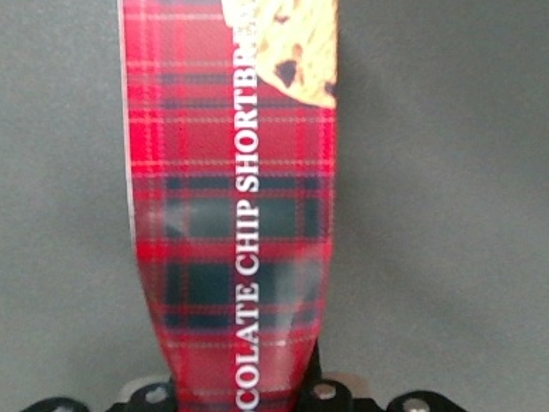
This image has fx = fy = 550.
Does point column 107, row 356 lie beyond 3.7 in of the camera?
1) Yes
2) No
1
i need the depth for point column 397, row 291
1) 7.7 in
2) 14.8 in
1
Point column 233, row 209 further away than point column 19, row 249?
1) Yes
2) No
2
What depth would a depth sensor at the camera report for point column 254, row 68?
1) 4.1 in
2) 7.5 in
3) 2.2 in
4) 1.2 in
1
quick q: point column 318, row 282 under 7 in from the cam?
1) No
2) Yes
2
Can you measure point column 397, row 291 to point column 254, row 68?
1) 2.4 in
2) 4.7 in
2
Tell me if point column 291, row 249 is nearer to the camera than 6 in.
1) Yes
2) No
1
